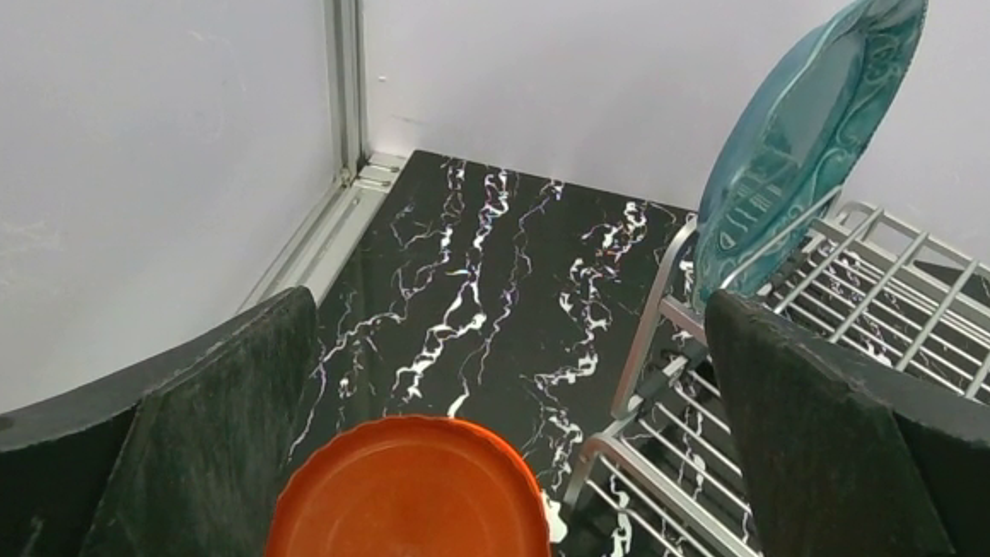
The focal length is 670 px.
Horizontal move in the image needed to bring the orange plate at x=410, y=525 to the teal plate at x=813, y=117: right.
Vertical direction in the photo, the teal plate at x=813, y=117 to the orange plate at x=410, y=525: down.
